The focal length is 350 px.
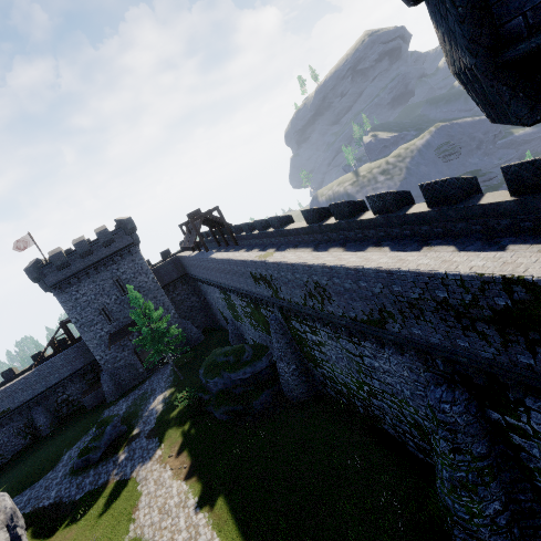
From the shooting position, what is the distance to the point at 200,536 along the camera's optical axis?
59.0 ft

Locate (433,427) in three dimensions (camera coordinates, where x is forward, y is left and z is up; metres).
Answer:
(12.19, -5.31, -5.13)

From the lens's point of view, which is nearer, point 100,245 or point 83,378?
point 100,245

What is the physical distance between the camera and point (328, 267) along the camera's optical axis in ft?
43.3

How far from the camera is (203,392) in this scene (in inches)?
1132

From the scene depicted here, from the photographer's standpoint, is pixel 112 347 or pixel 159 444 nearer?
pixel 159 444

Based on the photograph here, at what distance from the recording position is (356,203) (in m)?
17.9

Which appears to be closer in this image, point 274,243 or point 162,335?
point 274,243

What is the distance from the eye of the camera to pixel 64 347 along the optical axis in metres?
43.8

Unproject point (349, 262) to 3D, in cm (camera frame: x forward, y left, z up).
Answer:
(1224, -266, 29)

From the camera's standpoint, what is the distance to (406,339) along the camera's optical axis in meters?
11.4

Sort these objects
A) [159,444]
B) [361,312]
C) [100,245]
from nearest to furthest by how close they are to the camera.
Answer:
1. [361,312]
2. [159,444]
3. [100,245]

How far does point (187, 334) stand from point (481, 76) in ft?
140

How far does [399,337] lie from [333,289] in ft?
9.88

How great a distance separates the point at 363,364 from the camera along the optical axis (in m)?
16.4

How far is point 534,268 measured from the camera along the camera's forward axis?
280 inches

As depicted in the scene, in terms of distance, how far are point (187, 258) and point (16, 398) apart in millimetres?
24545

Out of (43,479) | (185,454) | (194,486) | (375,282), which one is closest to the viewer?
(375,282)

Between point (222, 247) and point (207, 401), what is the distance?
651 inches

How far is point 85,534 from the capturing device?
846 inches

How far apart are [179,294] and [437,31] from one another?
4436 cm

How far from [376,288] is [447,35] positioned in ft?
29.3

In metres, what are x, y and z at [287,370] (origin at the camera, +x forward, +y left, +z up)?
(23.82, -1.03, -6.51)
